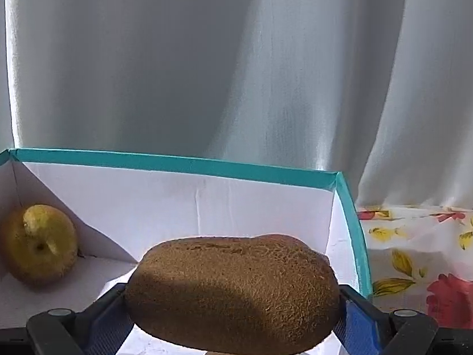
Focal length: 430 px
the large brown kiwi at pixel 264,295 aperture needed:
3.5 cm
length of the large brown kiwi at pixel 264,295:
6.4 cm
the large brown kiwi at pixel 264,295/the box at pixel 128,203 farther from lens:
The box
